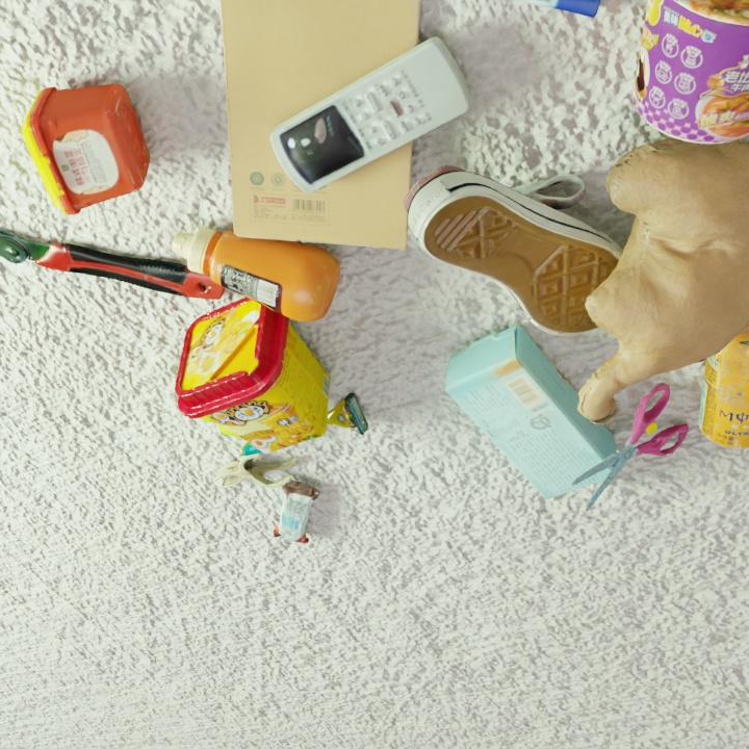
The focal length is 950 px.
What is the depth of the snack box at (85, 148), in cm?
77.5
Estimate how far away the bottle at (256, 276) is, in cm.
83.2
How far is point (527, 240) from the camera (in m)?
0.692
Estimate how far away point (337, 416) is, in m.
0.950
